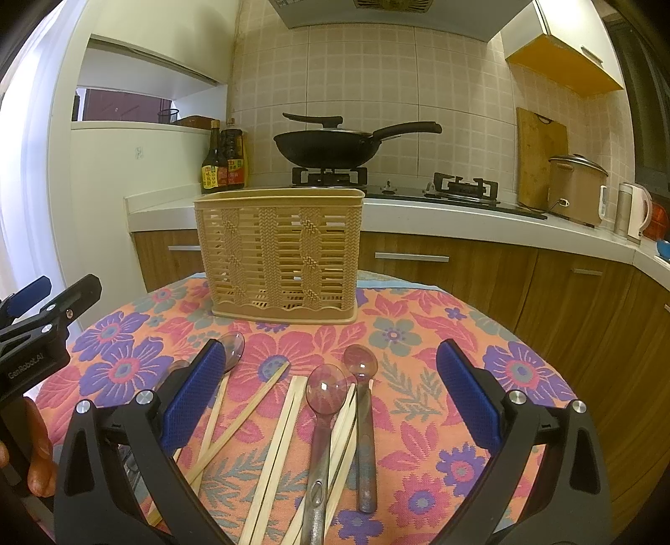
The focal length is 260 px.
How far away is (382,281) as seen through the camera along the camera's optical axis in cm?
40.2

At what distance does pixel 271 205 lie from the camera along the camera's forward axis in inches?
9.53

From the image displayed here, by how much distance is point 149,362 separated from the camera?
211mm

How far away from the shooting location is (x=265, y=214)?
24.6 cm

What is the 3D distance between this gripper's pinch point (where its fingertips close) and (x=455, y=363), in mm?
62

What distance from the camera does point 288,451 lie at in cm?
14.9

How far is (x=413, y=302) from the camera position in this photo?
343mm

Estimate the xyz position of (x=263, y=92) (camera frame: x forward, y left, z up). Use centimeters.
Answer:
(88.3, 30.3, 78.2)

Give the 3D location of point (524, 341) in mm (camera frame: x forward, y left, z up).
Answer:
(523, -503, -179)

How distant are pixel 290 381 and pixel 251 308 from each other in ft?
0.372

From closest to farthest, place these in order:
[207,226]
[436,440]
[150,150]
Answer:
[436,440], [207,226], [150,150]

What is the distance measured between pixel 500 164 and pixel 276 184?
0.983 metres

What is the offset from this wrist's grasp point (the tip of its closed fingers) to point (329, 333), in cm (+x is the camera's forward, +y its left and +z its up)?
(15.3, 0.5, -3.2)

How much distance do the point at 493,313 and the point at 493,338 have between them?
303mm

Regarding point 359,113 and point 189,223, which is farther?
point 359,113

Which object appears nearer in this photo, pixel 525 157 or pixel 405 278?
pixel 405 278

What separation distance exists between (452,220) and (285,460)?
17.36 inches

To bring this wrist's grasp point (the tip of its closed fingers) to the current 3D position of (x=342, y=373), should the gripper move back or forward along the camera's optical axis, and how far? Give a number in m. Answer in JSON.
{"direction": "forward", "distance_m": 0.094}

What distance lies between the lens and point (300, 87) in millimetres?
866

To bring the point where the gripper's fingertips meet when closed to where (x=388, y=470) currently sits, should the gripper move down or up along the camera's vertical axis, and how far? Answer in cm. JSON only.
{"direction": "down", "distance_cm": 9.9}

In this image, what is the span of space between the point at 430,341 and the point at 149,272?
703 millimetres

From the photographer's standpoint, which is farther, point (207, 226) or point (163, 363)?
point (207, 226)

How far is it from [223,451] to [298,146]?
0.665 m

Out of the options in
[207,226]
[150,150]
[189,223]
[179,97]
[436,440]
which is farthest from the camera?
[179,97]

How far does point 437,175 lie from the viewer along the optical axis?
0.696 meters

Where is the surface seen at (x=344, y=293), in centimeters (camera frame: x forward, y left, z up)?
(28.7, -1.2, -2.3)

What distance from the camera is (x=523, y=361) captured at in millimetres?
217
